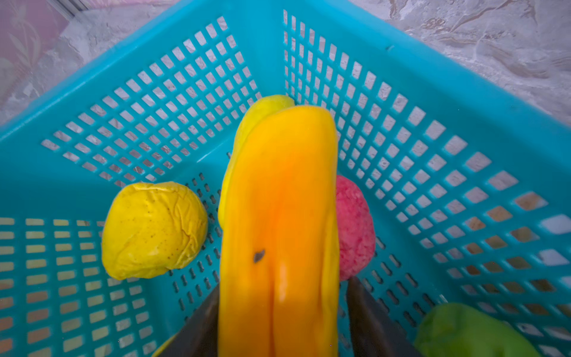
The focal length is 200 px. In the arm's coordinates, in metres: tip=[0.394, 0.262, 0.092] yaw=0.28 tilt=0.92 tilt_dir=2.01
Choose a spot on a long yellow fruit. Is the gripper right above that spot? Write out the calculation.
Long yellow fruit: pixel (278, 201)
Spot straight below the gripper: (284, 288)
Offset right in the picture ≈ 0.005 m (as if seen from straight overhead; perspective puts the point's pixel left of the landing spot)
Offset up in the picture ≈ 0.030 m
Picture right, in the arm's axes = (cos(yaw), sin(yaw)) = (cos(0.28), sin(0.28)) = (0.961, 0.276)
Picture up, in the arm's axes = (-sin(yaw), cos(yaw)) = (-0.276, 0.961)
Move = offset right × picture right + offset up × picture up = 0.005 × (0.961, 0.276) + 0.030 × (-0.276, 0.961) = (-0.003, 0.030) m
New position = tip + move = (0.394, 0.262) + (-0.003, 0.030) = (0.391, 0.292) m
Length of the move = √((-0.003)² + 0.030²) = 0.030 m
Lined up (within 0.02 m)? 0.030 ≥ 0.02, so no
